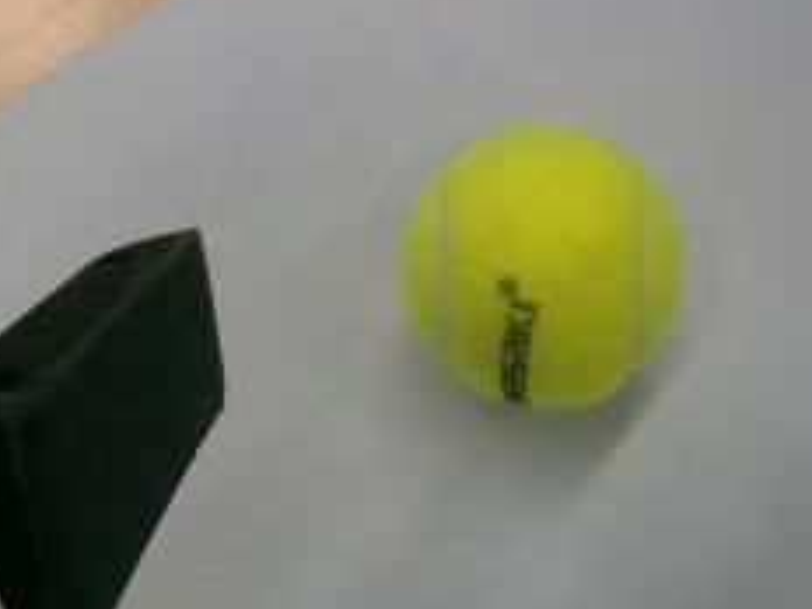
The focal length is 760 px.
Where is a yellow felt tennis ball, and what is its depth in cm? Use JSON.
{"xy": [544, 264], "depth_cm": 15.2}
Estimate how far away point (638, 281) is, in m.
0.158
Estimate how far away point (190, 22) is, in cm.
25.2
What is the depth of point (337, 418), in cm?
19.9
